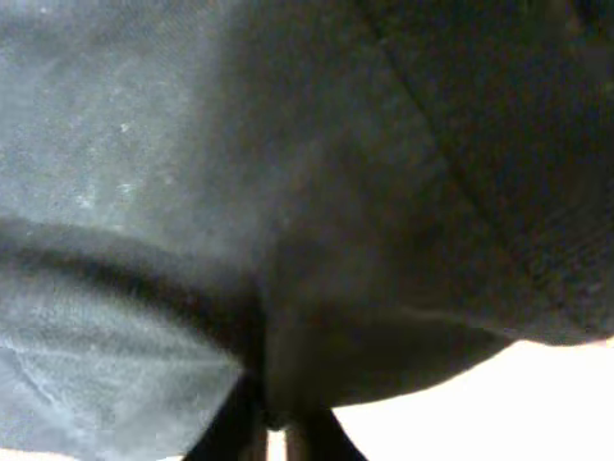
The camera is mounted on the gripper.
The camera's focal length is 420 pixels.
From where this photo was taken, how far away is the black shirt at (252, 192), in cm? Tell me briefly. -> About 8.5 cm from the camera.
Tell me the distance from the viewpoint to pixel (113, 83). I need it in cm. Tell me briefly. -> Maybe 8.1 cm.
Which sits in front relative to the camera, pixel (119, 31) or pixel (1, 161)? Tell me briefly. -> The closer one is pixel (119, 31).
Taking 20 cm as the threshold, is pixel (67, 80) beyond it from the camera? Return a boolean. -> false
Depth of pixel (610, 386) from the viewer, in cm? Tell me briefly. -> About 8.0 cm.
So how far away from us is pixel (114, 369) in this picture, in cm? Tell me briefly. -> Estimated at 11.5 cm.
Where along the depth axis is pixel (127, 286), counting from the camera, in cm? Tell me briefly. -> About 10.2 cm from the camera.
